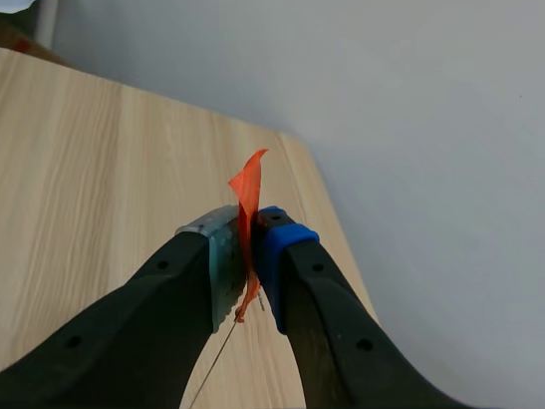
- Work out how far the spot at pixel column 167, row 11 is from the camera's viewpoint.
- Approximately 81.8 centimeters.
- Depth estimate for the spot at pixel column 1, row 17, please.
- Maybe 91.7 centimeters.
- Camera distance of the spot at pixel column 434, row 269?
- Depth: 91.1 centimeters.
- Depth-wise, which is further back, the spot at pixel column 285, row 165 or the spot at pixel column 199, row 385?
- Farther: the spot at pixel column 285, row 165
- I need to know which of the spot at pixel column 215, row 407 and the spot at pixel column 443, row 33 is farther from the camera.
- The spot at pixel column 443, row 33.
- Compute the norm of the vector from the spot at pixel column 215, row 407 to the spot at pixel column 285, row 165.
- Around 47.9 centimeters, point to point.
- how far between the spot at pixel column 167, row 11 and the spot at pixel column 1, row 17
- Around 41.7 centimeters.
